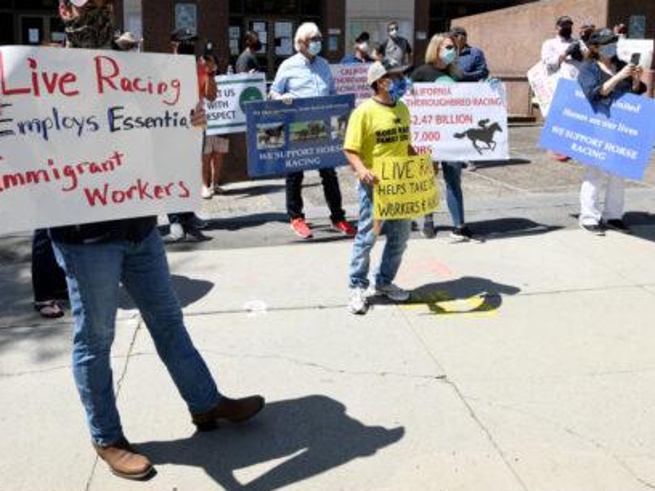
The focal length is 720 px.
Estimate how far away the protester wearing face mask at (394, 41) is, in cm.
531.1
